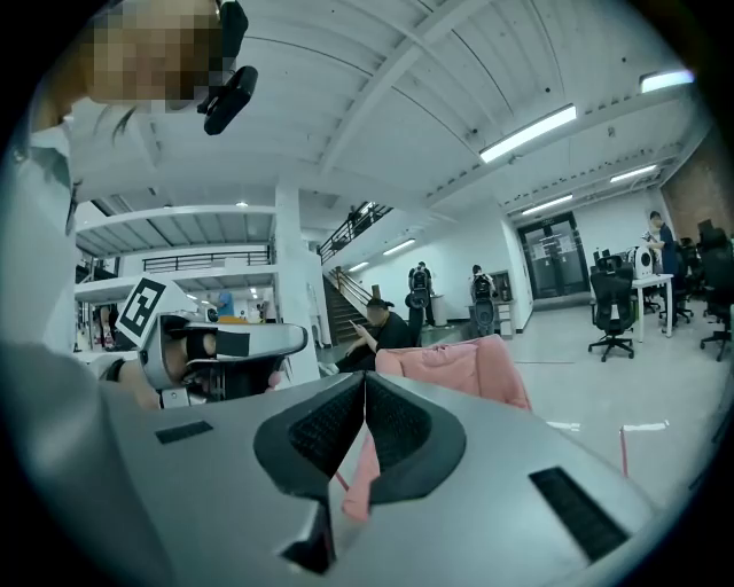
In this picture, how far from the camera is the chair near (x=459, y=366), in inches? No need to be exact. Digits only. 28
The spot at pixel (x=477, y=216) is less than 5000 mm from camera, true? Yes
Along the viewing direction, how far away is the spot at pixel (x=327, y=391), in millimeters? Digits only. 80
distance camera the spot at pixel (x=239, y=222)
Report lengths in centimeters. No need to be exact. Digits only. 108
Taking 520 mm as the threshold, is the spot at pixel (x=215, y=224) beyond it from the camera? Yes
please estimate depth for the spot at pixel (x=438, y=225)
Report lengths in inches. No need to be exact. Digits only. 159
